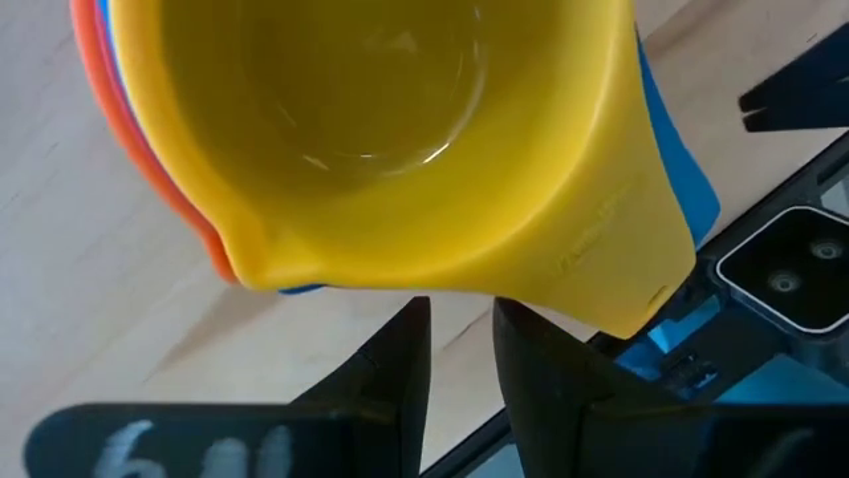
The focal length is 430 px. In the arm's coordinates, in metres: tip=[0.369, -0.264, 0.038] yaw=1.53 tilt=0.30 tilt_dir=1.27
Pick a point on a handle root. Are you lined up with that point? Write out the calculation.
Handle root: pixel (584, 286)
Going straight down, the gripper lands at: (421, 247)
Gap right in the picture ≈ 0.019 m
Gap up in the picture ≈ 0.016 m, after correcting for the viewing angle (in raw pixels, the point is below the landing spot)
Picture right, in the arm's axes = (cos(yaw), sin(yaw)) = (cos(1.53), sin(1.53)) = (0.041, 0.999)
Picture up, in the arm's axes = (-sin(yaw), cos(yaw)) = (-0.999, 0.041)
Move = gap right × picture right + gap up × picture up = 0.019 × (0.041, 0.999) + 0.016 × (-0.999, 0.041) = (-0.015, 0.020) m
Target = tip + move = (0.369, -0.264) + (-0.015, 0.020) = (0.354, -0.244) m
Length of the move = √((-0.015)² + 0.020²) = 0.025 m
Lined up (within 0.02 m)? 0.025 ≥ 0.02, so no
